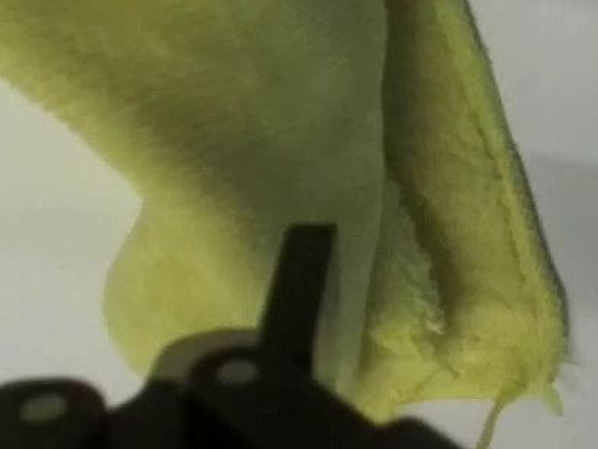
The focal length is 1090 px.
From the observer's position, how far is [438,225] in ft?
0.758

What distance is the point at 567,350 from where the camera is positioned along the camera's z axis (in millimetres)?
251

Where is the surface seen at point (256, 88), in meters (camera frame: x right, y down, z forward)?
(-0.007, -0.023, 0.179)

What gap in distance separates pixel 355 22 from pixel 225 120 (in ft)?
0.092

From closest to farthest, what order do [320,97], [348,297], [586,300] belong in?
[320,97], [348,297], [586,300]

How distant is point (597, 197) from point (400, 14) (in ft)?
0.199

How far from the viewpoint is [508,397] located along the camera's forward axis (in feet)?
0.842

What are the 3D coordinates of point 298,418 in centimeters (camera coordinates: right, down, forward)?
(0.0, 1.9, 11.0)

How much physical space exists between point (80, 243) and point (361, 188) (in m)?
0.086

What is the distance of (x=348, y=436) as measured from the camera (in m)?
0.100

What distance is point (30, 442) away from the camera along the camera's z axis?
0.108 metres

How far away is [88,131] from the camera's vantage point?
180 millimetres

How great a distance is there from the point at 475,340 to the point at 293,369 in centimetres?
13.4

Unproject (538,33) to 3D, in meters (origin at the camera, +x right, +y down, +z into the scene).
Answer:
(0.047, -0.037, 0.206)

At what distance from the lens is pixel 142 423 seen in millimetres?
119

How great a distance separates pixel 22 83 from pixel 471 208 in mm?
95

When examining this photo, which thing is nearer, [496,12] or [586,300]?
[496,12]

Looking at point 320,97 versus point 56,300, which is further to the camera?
point 56,300

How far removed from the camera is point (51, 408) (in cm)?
11.2

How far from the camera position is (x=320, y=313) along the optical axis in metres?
0.133

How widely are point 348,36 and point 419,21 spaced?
2.6cm

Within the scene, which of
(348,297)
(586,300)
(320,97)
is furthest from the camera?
(586,300)
